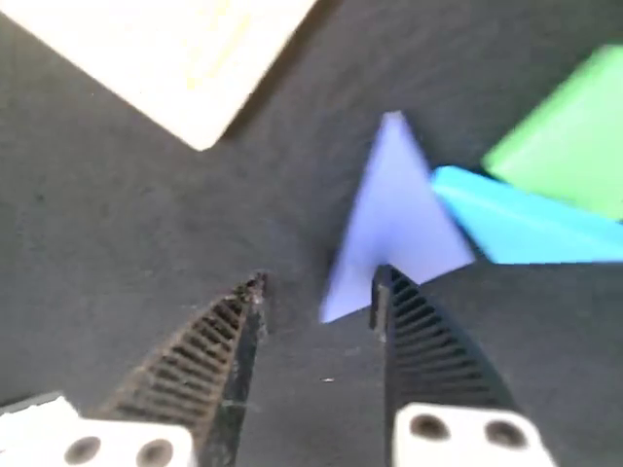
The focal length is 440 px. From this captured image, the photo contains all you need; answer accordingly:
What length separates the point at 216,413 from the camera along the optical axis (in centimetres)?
8.5

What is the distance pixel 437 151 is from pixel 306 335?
78mm

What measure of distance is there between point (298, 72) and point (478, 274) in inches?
3.27

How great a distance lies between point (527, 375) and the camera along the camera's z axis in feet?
0.535

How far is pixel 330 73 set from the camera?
10.8 cm

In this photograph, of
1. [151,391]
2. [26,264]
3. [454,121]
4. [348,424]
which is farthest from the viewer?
[348,424]

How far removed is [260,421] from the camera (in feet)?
0.594

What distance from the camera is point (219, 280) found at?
0.144 meters

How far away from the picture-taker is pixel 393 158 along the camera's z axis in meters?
0.117

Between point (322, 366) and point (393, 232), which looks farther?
point (322, 366)

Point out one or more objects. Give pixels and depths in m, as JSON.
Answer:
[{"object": "blue triangle", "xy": [515, 228], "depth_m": 0.120}, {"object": "green square", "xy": [569, 136], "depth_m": 0.109}, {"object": "purple triangle", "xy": [394, 213], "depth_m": 0.127}]

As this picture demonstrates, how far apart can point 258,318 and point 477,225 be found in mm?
67

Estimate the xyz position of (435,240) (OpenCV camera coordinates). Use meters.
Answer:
(0.038, 0.004, 0.131)

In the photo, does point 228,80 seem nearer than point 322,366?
Yes

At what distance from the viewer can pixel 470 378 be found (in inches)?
3.50

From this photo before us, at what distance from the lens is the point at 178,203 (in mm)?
129

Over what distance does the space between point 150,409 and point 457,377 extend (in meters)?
0.060

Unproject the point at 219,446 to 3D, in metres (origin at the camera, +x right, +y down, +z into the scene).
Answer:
(-0.017, 0.043, 0.086)
